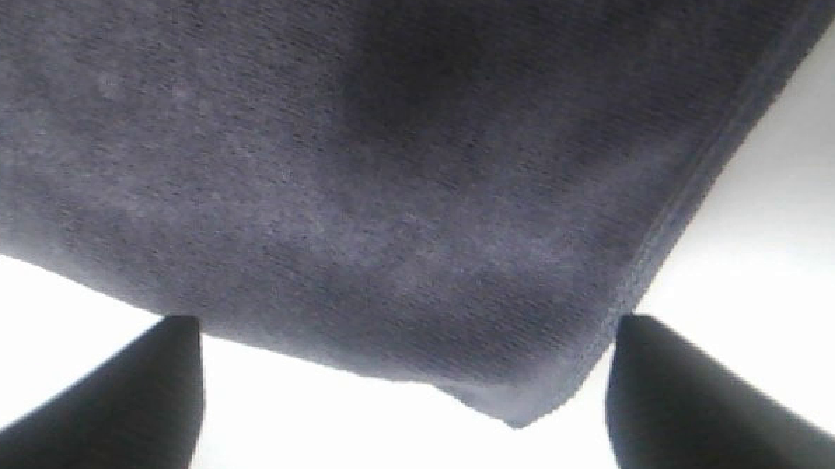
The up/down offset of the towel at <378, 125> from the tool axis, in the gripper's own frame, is 3 centimetres up.
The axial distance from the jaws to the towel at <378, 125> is 5 centimetres.
